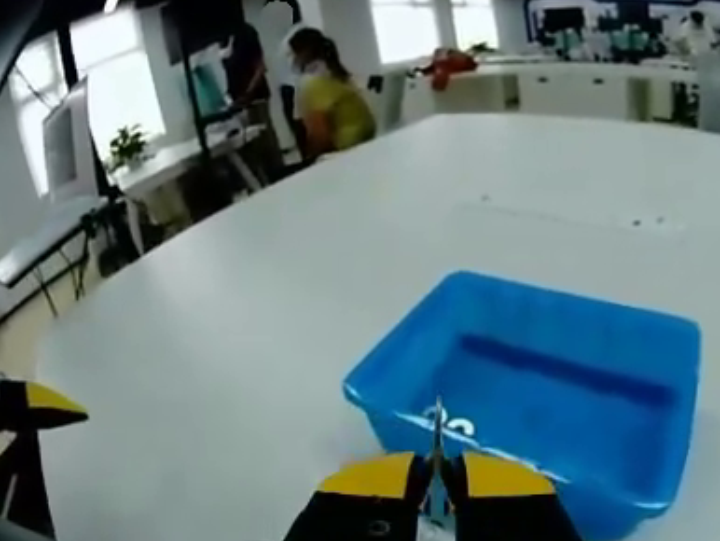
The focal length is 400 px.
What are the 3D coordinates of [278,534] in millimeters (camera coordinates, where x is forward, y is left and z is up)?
(181, 52, -145)

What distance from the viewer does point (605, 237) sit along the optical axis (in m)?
0.341

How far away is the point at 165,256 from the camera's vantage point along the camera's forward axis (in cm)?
60.9

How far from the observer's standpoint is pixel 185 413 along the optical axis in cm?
28.3

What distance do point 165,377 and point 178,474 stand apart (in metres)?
0.120

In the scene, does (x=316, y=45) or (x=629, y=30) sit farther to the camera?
(x=629, y=30)

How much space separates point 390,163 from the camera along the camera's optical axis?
73.0 centimetres

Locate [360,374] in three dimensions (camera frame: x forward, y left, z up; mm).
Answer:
(205, 1, -55)

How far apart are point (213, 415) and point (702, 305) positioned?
1.291ft

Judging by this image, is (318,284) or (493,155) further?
(493,155)

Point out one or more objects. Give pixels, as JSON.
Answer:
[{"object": "tweezers", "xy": [437, 431]}]

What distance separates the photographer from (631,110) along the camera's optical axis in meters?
1.949

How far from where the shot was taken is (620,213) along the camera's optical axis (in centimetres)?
37.4

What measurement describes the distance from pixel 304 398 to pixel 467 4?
6545 mm

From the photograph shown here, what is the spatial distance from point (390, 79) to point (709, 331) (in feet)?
6.074

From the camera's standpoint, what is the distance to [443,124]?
977mm

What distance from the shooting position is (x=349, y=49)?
3.771 meters

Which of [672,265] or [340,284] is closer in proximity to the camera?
[672,265]
